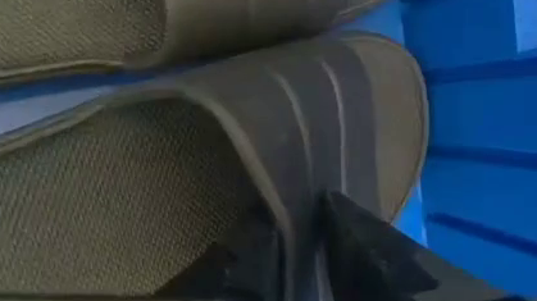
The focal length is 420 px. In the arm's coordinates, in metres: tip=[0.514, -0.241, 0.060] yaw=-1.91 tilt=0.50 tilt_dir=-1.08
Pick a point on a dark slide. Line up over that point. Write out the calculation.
Dark slide: pixel (76, 208)
Going straight down, the gripper lands at: (295, 219)
Gap right in the picture ~ -0.055 m
Gap up in the picture ~ 0.002 m
Picture right, in the arm's axes = (cos(yaw), sin(yaw)) = (cos(-1.91), sin(-1.91)) = (-0.333, -0.943)
Picture up, in the arm's axes = (-sin(yaw), cos(yaw)) = (0.943, -0.333)
Move = gap right * picture right + gap up * picture up = -0.055 * (-0.333, -0.943) + 0.002 * (0.943, -0.333) = (0.020, 0.051) m
Target = tip + move = (0.514, -0.241) + (0.020, 0.051) = (0.534, -0.190) m
Length of the move = sqrt(0.020**2 + 0.051**2) = 0.055 m
Lined up before the move (within 0.02 m)? 0.055 >= 0.02, so no
